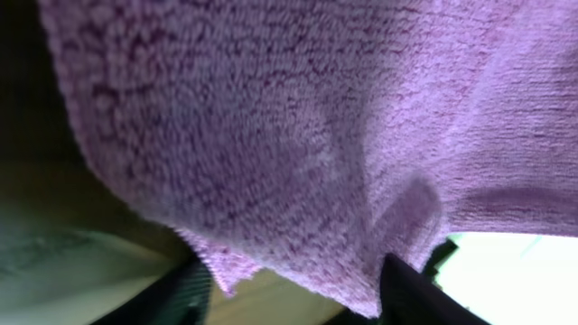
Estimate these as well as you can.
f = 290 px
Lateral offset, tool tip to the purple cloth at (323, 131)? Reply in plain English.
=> The left/right gap between the gripper fingers and the purple cloth measures 0.011 m to the right.
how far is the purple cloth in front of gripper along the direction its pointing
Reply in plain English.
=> The gripper's remaining advance to be level with the purple cloth is 0.015 m.
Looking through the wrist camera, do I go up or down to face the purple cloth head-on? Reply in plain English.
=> Per the wrist feed, pointing the jaws at the purple cloth needs a move up.
